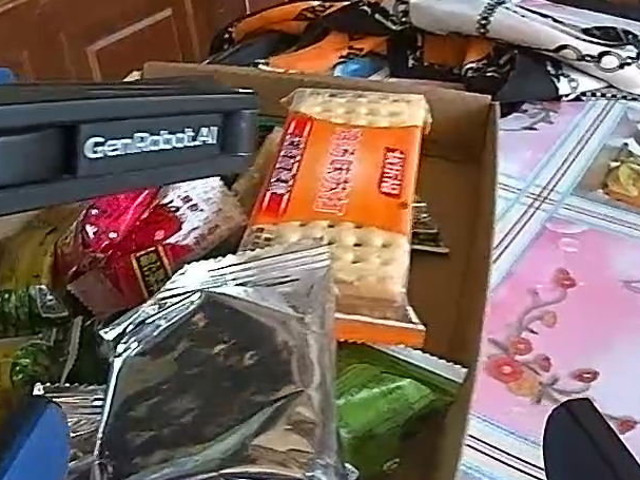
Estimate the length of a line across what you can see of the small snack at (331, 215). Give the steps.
Actual size ≈ 5.5 cm
Opposite edges: (252, 214), (412, 218)
Size in pixels = √((412 - 252)² + (218 - 214)²) = 160 px
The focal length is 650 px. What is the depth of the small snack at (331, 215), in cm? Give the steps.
Distance = focal length × actual size / size in pixels = 650 × 5.5 / 160 = 22.3 cm
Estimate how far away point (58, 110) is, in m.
0.105
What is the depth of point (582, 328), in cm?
23.2
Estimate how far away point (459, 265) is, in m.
0.267
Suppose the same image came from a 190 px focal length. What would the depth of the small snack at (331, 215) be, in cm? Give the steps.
Distance = focal length × actual size / size in pixels = 190 × 5.5 / 160 = 6.5 cm
